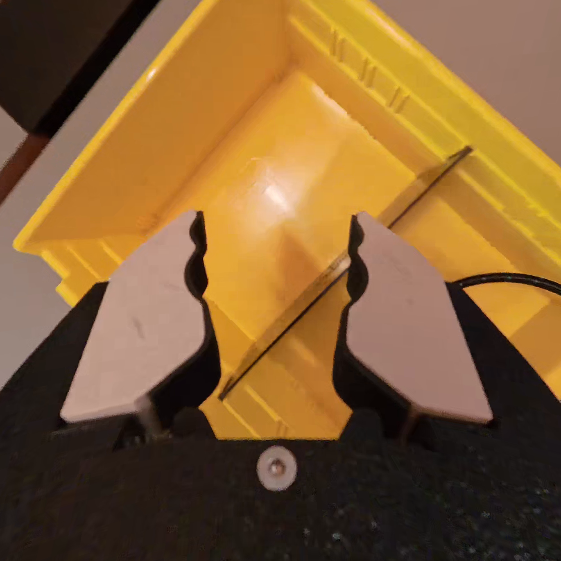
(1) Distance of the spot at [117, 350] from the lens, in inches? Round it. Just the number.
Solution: 3
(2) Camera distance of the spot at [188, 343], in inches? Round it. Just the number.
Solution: 3
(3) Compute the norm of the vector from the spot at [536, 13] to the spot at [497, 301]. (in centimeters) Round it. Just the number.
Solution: 20
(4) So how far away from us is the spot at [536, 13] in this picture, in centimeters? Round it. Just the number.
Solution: 21
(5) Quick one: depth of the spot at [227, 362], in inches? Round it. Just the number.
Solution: 9
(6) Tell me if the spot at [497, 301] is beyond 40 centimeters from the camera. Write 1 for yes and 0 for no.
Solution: 0
